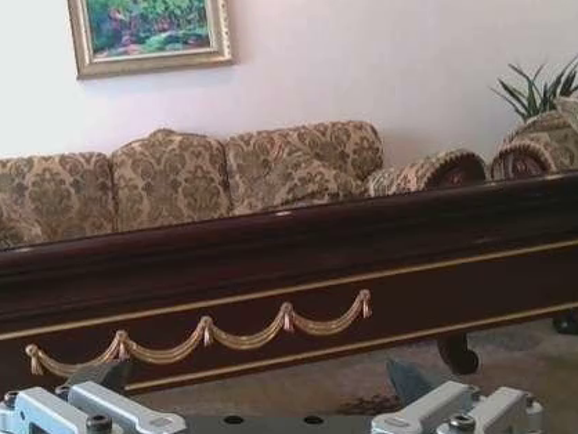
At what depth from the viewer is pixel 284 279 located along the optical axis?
0.675 meters

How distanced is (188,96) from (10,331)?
2.185m

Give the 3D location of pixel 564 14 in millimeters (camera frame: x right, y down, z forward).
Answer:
(1503, -1109, 3173)

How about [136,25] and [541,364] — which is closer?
[541,364]

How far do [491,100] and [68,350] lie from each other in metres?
2.871

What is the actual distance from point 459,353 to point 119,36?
82.04 inches

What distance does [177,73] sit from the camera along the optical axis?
2639 mm

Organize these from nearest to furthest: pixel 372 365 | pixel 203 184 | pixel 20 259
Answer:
pixel 20 259, pixel 372 365, pixel 203 184

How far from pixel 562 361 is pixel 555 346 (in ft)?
0.471

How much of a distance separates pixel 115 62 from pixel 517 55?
2.131 metres

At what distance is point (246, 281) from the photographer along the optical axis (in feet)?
2.174

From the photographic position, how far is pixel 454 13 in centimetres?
301.1

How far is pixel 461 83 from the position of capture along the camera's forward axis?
2.995m

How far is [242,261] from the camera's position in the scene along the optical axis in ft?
2.162

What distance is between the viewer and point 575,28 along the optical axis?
318.5 cm

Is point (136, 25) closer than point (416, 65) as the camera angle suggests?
Yes

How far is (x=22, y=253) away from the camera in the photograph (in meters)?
0.580

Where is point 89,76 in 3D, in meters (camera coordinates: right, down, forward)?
(-0.958, -0.672, 2.532)

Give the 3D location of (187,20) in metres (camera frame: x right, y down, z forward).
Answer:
(-0.503, -0.964, 2.655)

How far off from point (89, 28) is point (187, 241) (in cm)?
228.5

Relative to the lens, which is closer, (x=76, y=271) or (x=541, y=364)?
(x=76, y=271)

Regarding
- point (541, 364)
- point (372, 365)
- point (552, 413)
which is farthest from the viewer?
point (372, 365)

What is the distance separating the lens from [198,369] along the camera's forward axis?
2.120ft
